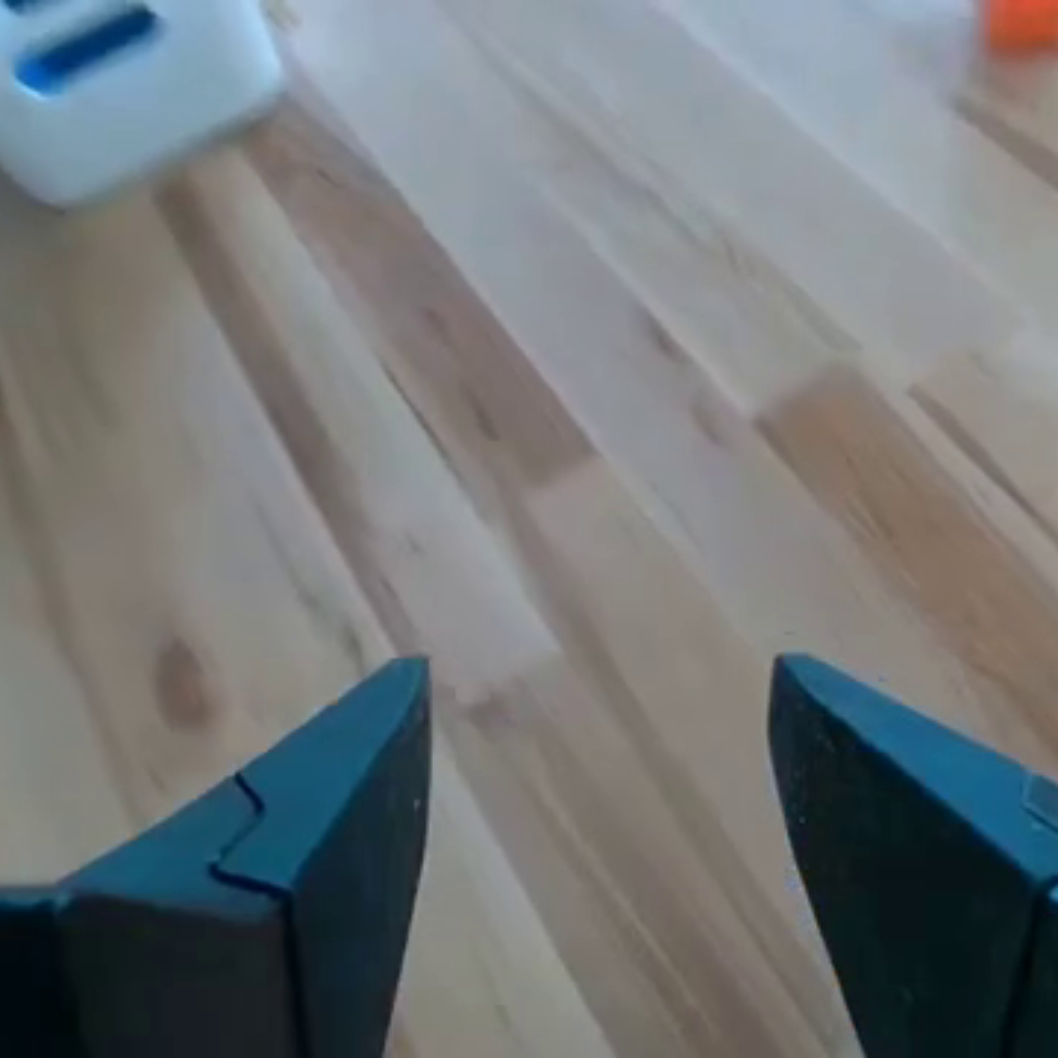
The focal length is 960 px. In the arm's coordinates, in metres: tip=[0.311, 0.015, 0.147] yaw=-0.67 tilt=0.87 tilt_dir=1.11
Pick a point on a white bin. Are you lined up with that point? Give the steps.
White bin: at (86, 86)
Going straight down, the gripper lands at: (712, 886)
Gap right in the picture ≈ -0.213 m
Gap up in the picture ≈ 0.297 m
Picture right, in the arm's axes = (cos(yaw), sin(yaw)) = (cos(-0.67), sin(-0.67)) = (0.784, -0.621)
Picture up, in the arm's axes = (-sin(yaw), cos(yaw)) = (0.621, 0.784)
Move = gap right × picture right + gap up × picture up = -0.213 × (0.784, -0.621) + 0.297 × (0.621, 0.784) = (0.017, 0.365) m
New position = tip + move = (0.311, 0.015) + (0.017, 0.365) = (0.328, 0.380) m
Length of the move = √(0.017² + 0.365²) = 0.365 m
Lined up (within 0.02 m)? 0.365 ≥ 0.02, so no
